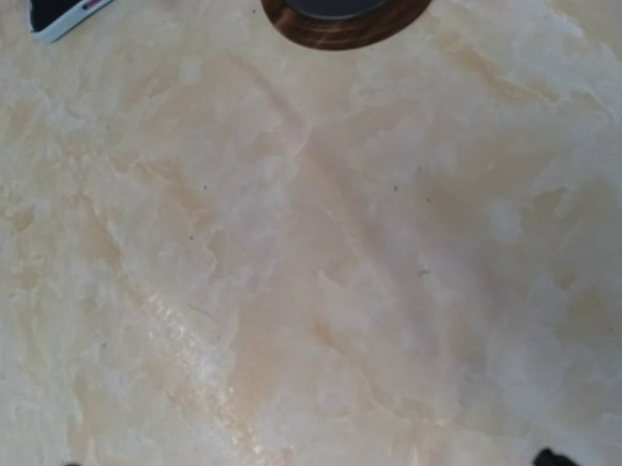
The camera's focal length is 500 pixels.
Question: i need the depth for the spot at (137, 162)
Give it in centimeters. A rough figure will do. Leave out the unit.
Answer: 25

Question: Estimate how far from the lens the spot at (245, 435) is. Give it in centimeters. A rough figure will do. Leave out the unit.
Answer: 20

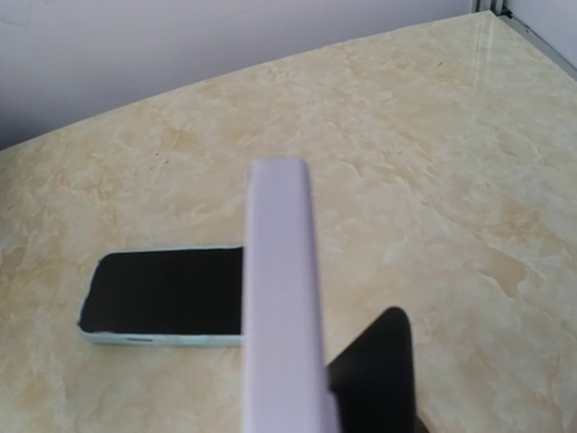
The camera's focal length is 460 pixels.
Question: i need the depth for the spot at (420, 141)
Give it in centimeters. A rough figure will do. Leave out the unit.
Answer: 39

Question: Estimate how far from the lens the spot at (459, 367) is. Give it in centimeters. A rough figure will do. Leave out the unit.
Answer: 26

